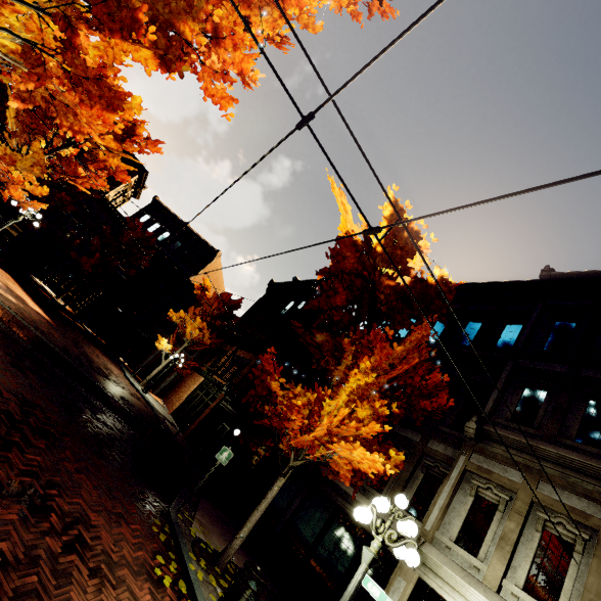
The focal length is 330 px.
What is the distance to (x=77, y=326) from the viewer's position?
26790mm

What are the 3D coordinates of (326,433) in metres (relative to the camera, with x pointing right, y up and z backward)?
(0.65, -3.29, -8.16)

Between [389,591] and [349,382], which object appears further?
[389,591]

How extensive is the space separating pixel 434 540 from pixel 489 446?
2952mm

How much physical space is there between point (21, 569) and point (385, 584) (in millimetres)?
8717

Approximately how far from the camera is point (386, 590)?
845cm

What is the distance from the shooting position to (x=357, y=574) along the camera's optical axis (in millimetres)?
5552

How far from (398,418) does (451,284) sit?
4.16 m

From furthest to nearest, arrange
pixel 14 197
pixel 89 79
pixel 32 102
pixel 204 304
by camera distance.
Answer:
pixel 204 304 → pixel 14 197 → pixel 32 102 → pixel 89 79

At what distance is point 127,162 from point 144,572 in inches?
1523

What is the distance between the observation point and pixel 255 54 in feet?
24.8

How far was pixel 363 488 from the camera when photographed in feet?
37.8

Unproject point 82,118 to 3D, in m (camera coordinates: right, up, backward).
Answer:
(-5.59, 4.69, -8.38)

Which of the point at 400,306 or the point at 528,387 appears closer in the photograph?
the point at 400,306

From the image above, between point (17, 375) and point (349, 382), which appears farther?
point (17, 375)

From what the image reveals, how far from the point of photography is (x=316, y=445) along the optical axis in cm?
834

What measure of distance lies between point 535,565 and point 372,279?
7562 mm

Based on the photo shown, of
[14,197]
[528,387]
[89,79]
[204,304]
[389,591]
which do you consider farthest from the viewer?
[204,304]

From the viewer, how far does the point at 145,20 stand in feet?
18.4

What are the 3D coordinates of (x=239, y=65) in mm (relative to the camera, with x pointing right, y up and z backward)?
(-1446, 5611, -7705)

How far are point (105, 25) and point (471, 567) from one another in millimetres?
13712

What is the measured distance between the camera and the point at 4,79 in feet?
25.2

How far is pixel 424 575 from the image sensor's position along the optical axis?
26.7 feet
